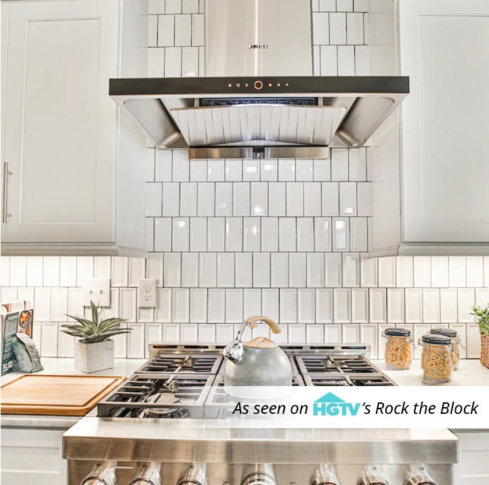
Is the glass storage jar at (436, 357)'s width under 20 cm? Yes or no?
Yes.
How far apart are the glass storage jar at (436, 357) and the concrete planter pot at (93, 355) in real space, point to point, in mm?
1169 mm.
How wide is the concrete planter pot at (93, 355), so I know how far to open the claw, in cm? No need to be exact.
14 cm.
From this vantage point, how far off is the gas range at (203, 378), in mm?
1994 mm.
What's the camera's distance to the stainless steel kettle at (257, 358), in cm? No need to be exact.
183 cm.
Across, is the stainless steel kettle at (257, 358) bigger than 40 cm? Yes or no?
No.
